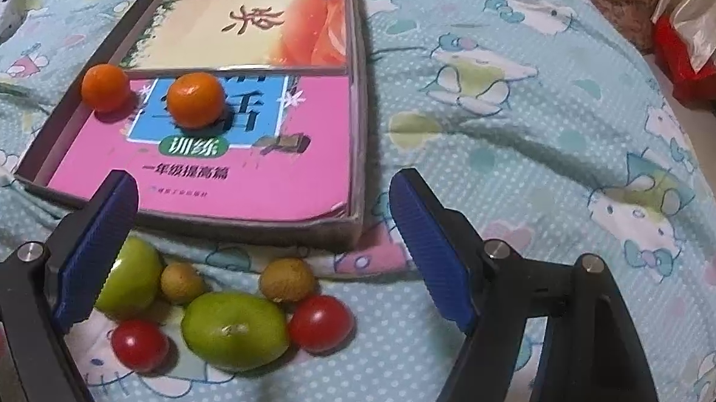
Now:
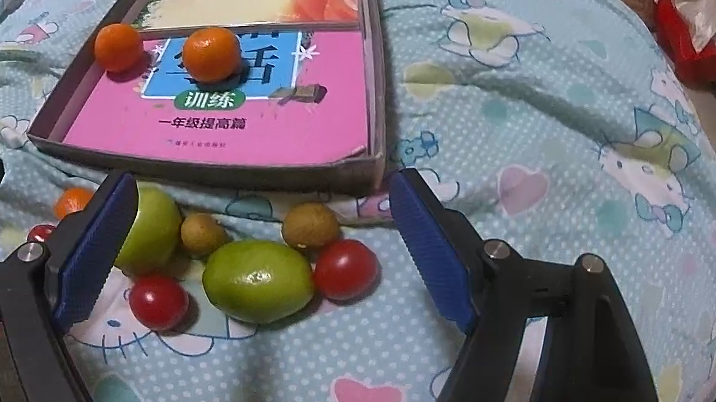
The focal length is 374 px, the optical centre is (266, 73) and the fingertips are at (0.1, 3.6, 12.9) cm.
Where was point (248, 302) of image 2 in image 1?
[224, 352]
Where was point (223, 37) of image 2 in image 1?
[208, 83]
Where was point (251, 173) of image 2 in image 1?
[231, 226]
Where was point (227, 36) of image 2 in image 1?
[212, 81]
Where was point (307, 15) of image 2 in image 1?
[294, 59]
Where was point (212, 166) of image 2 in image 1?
[193, 216]
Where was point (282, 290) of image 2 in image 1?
[258, 340]
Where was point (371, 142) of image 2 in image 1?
[352, 196]
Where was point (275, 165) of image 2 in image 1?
[254, 219]
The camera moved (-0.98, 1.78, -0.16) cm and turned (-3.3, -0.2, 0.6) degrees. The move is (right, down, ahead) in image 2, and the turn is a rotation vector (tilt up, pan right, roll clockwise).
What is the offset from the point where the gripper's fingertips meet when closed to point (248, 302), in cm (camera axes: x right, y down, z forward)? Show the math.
Same point in image 1: (224, 352)
Lens distortion: too large to triangulate
Depth by eye ≈ 14.3 cm
Right of the camera ≈ -0.8 cm
Down from the camera ≈ 10.2 cm
From the fingertips = (right, down, depth) − fingertips = (-0.8, 10.2, 14.3) − (0.1, 3.6, 12.9) = (-0.9, 6.6, 1.4) cm
Between the fingers? no
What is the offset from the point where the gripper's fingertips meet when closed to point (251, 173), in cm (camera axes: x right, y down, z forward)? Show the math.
Same point in image 1: (231, 226)
Lens distortion: too large to triangulate
Depth by eye ≈ 17.9 cm
Right of the camera = (x − centre x) × depth / focal length = (251 − 266) × 17.9 / 374 = -0.7 cm
Down from the camera = (y − centre y) × depth / focal length = (173 − 73) × 17.9 / 374 = 4.8 cm
From the fingertips = (right, down, depth) − fingertips = (-0.7, 4.8, 17.9) − (0.1, 3.6, 12.9) = (-0.8, 1.2, 5.0) cm
Between the fingers? no
